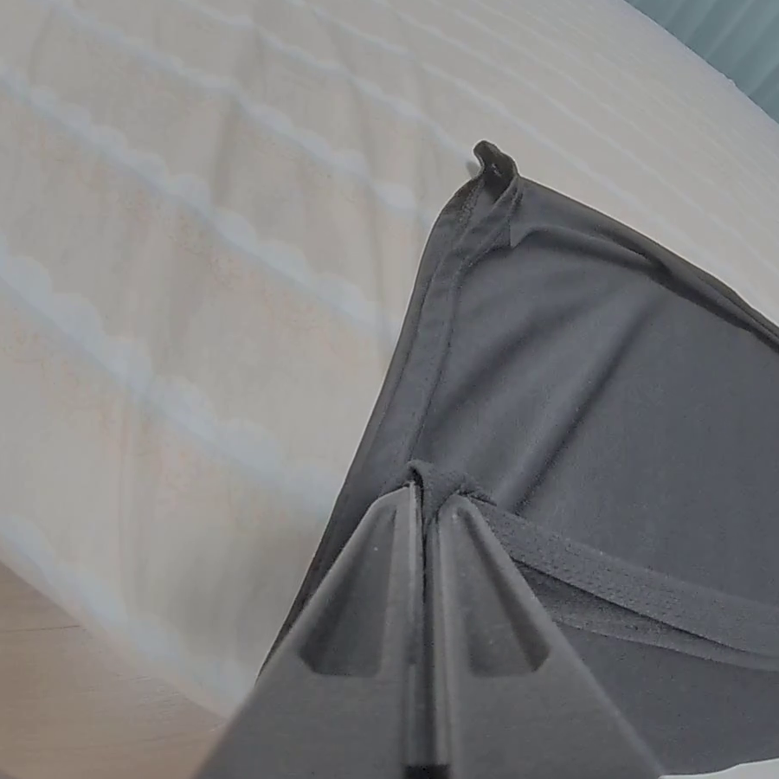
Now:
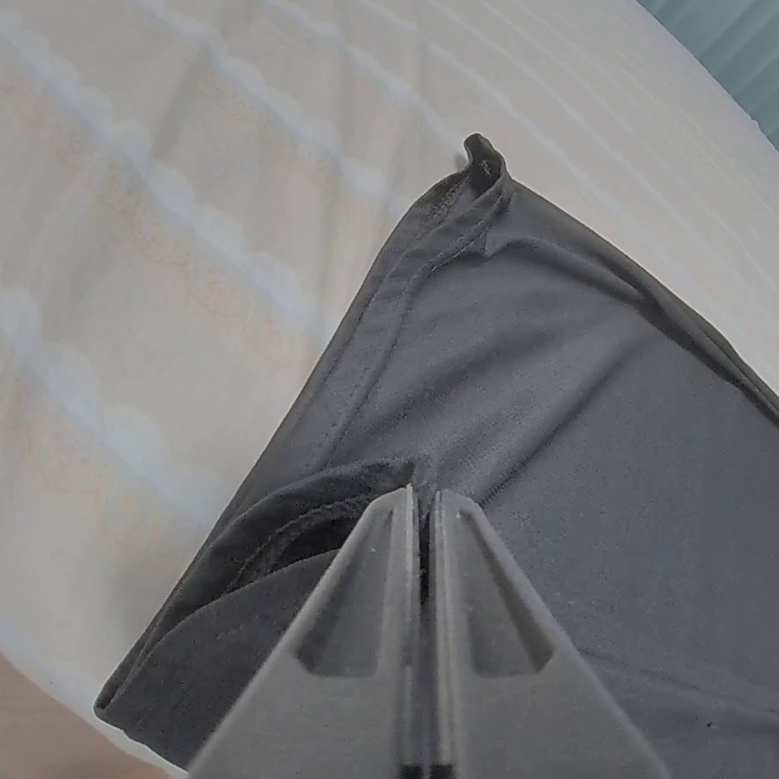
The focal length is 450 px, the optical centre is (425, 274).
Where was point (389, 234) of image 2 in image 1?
[426, 240]
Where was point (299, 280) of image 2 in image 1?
[361, 290]
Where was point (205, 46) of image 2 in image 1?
[231, 97]
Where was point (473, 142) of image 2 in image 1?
[481, 149]
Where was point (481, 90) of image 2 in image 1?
[475, 99]
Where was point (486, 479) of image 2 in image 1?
[544, 442]
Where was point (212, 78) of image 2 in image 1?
[245, 126]
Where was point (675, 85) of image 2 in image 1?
[649, 60]
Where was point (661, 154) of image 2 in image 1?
[647, 130]
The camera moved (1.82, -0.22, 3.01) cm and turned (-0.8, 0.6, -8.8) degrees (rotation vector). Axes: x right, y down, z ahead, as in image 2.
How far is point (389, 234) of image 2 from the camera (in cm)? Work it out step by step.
In image 1: (426, 240)
Lens distortion: small
With the camera's turn undone = (426, 240) rotated by (0.8, -0.6, 8.8) degrees = (427, 234)
Parallax in x = 427 − 389 = 38 px
Pixels from centre = 427 − 425 = 2 px
Depth = (focal length × move right − pixels from centre × move ahead) / parallax = (450 × 1.82 − 2 × 3.01) / 38 = (819 − 6.02) / 38 = 812.98 / 38 = 21.4 cm
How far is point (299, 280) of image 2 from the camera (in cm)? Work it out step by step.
In image 1: (361, 290)
Lens distortion: small
With the camera's turn undone = (361, 290) rotated by (0.8, -0.6, 8.8) degrees = (355, 273)
Parallax in x = 355 − 299 = 56 px
Pixels from centre = 355 − 425 = -70 px
Depth = (focal length × move right − pixels from centre × move ahead) / parallax = (450 × 1.82 − (-70) × 3.01) / 56 = (819 − (-210.7)) / 56 = 1029.7 / 56 = 18.4 cm
